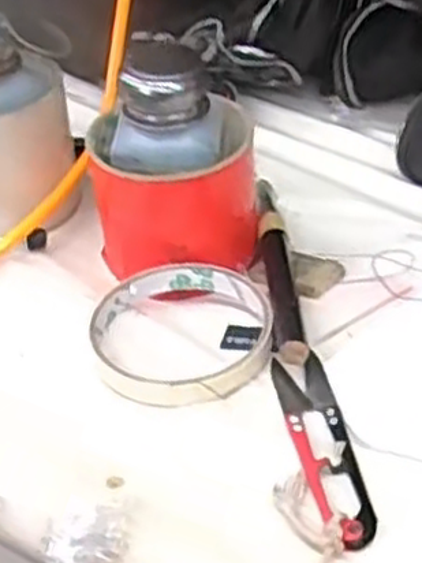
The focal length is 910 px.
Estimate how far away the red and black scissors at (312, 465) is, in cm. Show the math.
Edges: (280, 361), (350, 551)
Physical size across the view ≈ 8.2 cm
Apparent size = √((350 - 280)² + (551 - 361)²) = 202 px
Distance = focal length × physical size / apparent size = 910 × 8.2 / 202 = 36.9 cm
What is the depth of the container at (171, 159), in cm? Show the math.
Edges: (169, 38), (169, 265)
Physical size across the view ≈ 10.8 cm
Apparent size = 265 - 38 = 227 px
Distance = focal length × physical size / apparent size = 910 × 10.8 / 227 = 43.3 cm
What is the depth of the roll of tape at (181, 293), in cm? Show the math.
Edges: (89, 336), (271, 336)
Physical size across the view ≈ 8.3 cm
Apparent size = 271 - 89 = 182 px
Distance = focal length × physical size / apparent size = 910 × 8.3 / 182 = 41.5 cm
